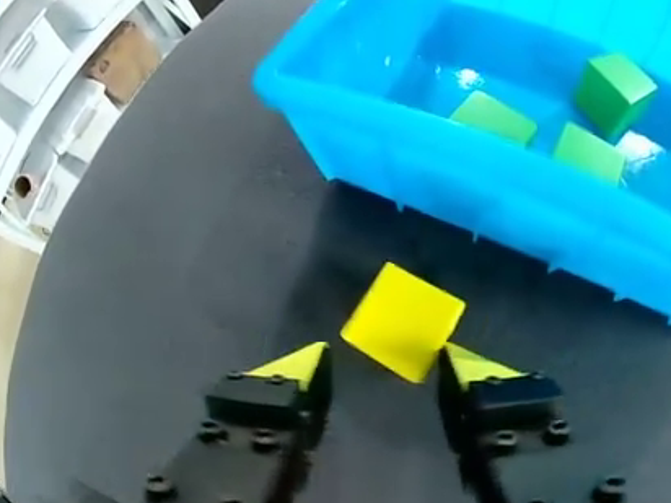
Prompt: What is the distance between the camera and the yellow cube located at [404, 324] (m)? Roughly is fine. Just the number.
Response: 0.10

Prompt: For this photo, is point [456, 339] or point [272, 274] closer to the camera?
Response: point [456, 339]

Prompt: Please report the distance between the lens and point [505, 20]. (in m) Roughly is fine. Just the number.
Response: 0.16

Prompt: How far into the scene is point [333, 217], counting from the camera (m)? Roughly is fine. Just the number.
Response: 0.16

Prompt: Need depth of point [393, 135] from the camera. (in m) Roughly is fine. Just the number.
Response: 0.08

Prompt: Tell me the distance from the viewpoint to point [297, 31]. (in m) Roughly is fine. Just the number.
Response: 0.10

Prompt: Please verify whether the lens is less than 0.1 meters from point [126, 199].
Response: no

